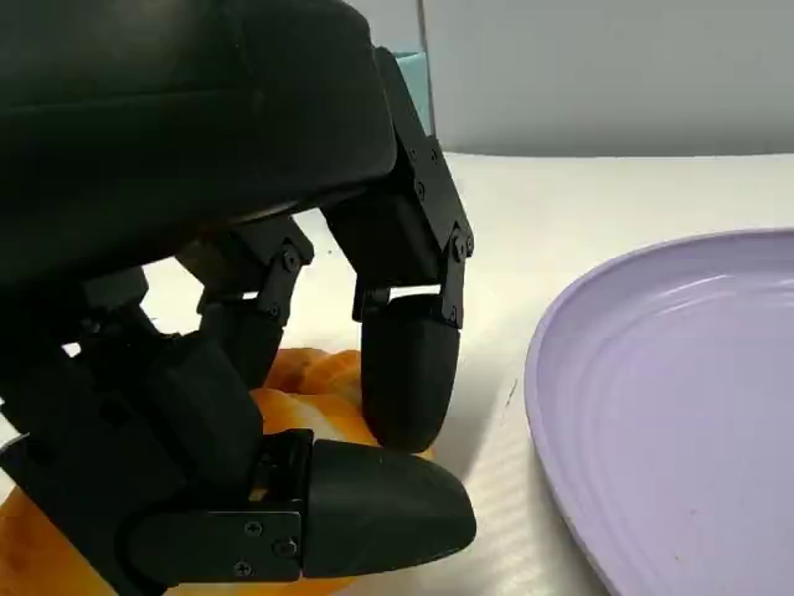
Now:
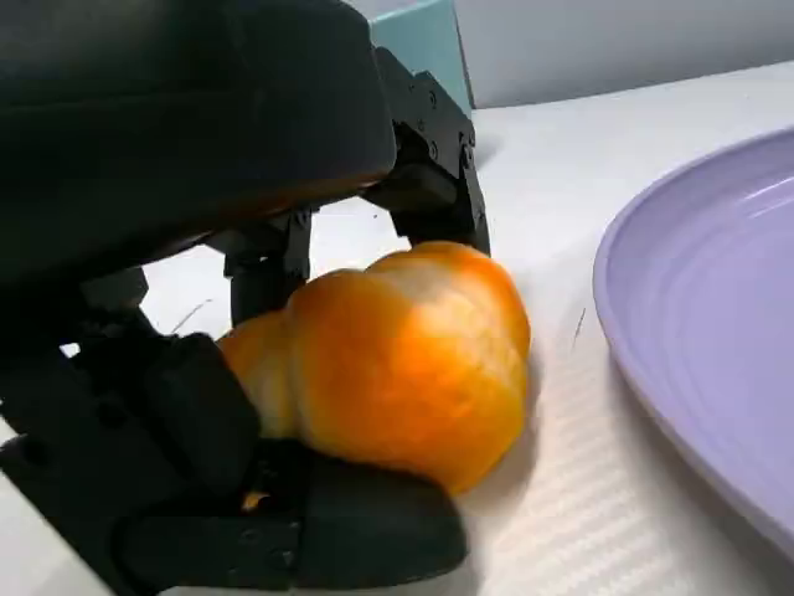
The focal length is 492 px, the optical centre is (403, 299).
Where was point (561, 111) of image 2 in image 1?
[517, 166]
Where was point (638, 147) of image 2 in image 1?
[582, 217]
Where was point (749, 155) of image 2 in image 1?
[672, 255]
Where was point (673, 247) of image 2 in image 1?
[599, 334]
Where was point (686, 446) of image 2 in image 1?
[585, 548]
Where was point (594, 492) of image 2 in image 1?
[507, 566]
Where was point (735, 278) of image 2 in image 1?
[648, 370]
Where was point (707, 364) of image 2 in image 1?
[616, 452]
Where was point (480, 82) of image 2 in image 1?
[446, 124]
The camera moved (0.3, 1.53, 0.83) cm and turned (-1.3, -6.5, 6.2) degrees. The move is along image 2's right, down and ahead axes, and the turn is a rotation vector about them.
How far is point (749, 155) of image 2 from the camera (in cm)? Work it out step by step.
Same point in image 1: (672, 255)
Lens distortion: small
Without the rotation = (672, 255) rotated by (1.3, 6.5, -6.2) degrees = (743, 206)
Shift in y = 206 - 155 = 51 px
Pixels from centre = 206 - 299 = -93 px
Depth = (focal length · move down - pixels from centre · move ahead) / shift = (492 · 1.53 - (-93) · 0.83) / 51 = (752.76 - (-77.19)) / 51 = 829.95 / 51 = 16.3 cm
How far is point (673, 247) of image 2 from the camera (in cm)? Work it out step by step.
Same point in image 1: (599, 334)
Lens distortion: small
Without the rotation = (599, 334) rotated by (1.3, 6.5, -6.2) degrees = (669, 299)
Shift in y = 299 - 247 = 52 px
Pixels from centre = 299 - 299 = 0 px
Depth = (focal length · move down - pixels from centre · move ahead) / shift = (492 · 1.53 - 0 · 0.83) / 52 = (752.76 - 0) / 52 = 752.76 / 52 = 14.5 cm
